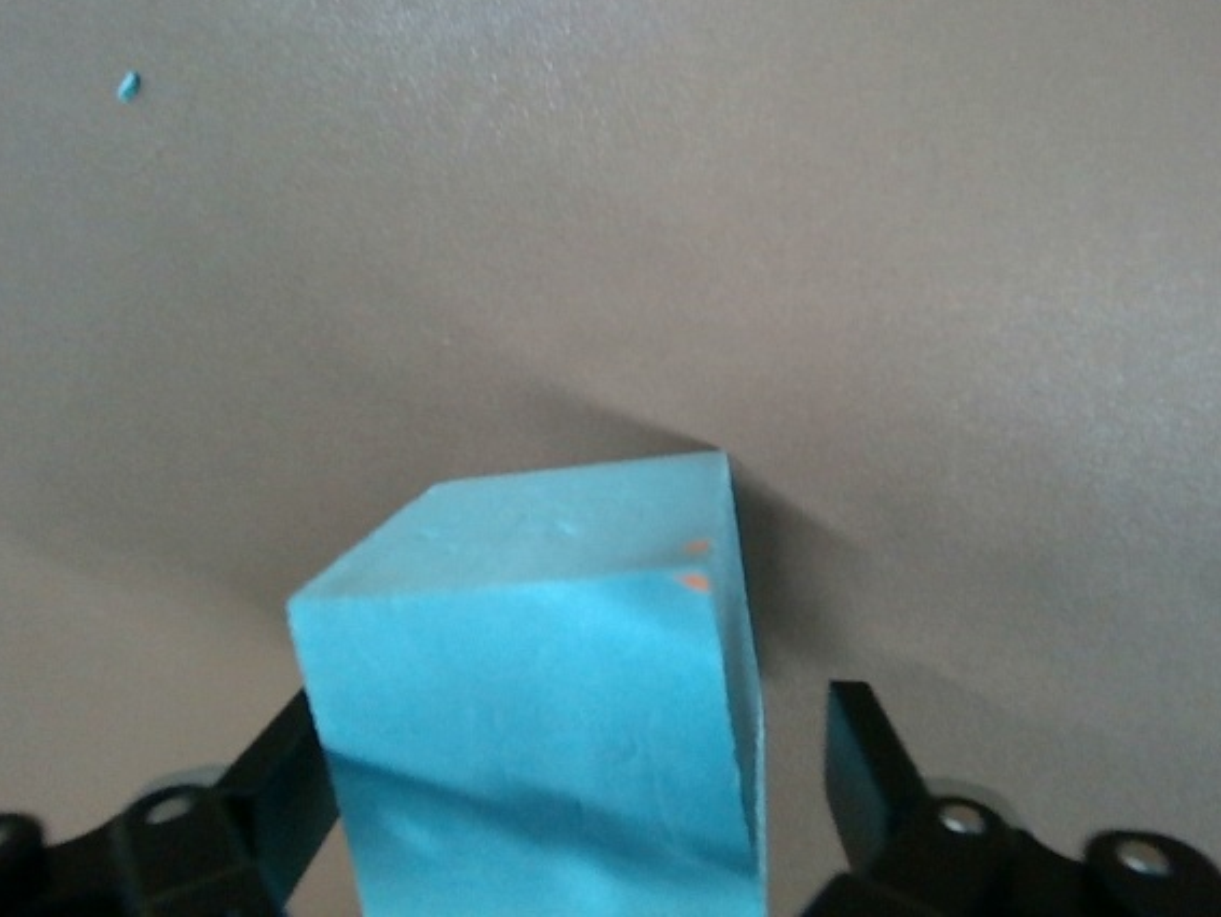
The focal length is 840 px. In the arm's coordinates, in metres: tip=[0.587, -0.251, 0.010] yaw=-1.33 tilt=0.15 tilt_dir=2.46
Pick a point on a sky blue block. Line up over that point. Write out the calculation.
Sky blue block: at (531, 674)
Spot straight below the gripper: (592, 724)
Offset right in the image ≈ 0.001 m
Offset up in the image ≈ 0.034 m
Image right, in the arm's axes = (cos(yaw), sin(yaw)) = (cos(-1.33), sin(-1.33)) = (0.238, -0.971)
Image up, in the arm's axes = (-sin(yaw), cos(yaw)) = (0.971, 0.238)
Move = offset right × image right + offset up × image up = 0.001 × (0.238, -0.971) + 0.034 × (0.971, 0.238) = (0.033, 0.007) m
Goal = tip + move = (0.587, -0.251) + (0.033, 0.007) = (0.620, -0.244) m
Length of the move = √(0.033² + 0.007²) = 0.034 m
Lined up already (within 0.02 m)? 0.034 ≥ 0.02, so no
